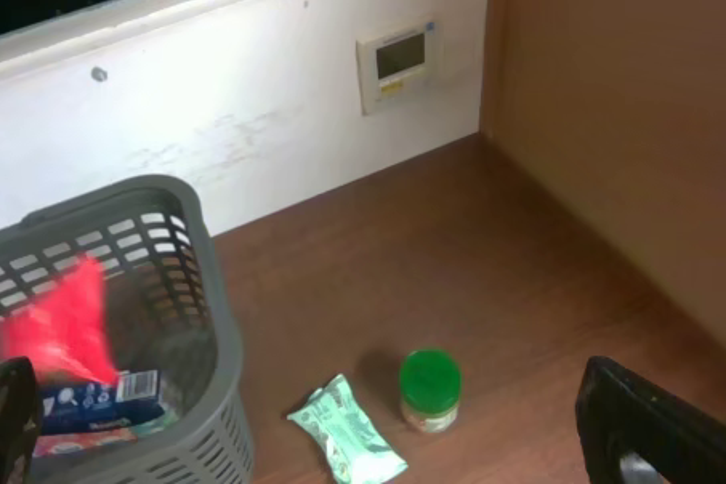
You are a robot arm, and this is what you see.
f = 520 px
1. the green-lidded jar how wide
Approximately 6.1 centimeters
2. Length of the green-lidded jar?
Approximately 9.2 centimeters
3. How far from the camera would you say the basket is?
Approximately 59.2 centimeters
